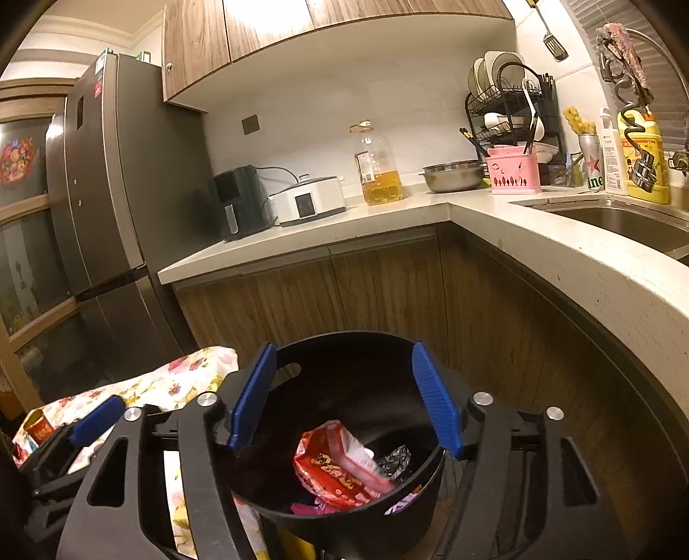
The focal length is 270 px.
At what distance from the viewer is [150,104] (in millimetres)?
711

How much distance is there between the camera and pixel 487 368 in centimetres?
54.6

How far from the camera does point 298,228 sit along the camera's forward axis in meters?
0.797

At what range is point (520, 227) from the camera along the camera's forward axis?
261 millimetres

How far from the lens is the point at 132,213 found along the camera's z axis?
690 mm

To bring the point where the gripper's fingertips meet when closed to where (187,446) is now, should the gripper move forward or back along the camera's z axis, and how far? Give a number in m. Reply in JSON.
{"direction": "back", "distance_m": 0.074}

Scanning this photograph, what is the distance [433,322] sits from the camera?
0.754 metres

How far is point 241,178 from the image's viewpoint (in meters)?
1.023

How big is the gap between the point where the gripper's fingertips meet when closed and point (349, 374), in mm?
207

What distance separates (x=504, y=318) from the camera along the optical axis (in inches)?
16.47

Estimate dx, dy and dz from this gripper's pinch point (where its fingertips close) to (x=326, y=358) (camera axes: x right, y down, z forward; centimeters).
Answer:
(-2.1, 5.8, 19.0)

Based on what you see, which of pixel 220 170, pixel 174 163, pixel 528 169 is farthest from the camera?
pixel 220 170

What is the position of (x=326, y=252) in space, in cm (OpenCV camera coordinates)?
(-4.4, -8.1, 72.1)

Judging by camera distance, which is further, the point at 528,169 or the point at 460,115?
the point at 460,115

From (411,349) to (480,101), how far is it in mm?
1101

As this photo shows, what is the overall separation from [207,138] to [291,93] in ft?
1.676

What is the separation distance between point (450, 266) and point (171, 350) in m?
0.960

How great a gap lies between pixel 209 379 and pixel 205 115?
138.1cm

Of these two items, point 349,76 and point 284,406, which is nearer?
point 284,406

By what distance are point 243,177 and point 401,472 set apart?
114.2 cm

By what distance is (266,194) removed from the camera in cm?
121.2

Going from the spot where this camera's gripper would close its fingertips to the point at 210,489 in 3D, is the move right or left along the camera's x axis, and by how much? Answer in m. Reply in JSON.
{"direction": "left", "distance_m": 0.033}

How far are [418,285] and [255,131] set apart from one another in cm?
107.2

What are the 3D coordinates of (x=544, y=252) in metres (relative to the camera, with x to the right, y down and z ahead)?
(0.207, -0.031, 0.215)

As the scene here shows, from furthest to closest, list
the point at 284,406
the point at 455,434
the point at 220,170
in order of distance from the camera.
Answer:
the point at 220,170 > the point at 284,406 > the point at 455,434

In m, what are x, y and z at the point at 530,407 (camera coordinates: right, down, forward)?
(0.293, 0.196, 0.305)

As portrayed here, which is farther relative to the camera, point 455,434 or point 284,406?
point 284,406
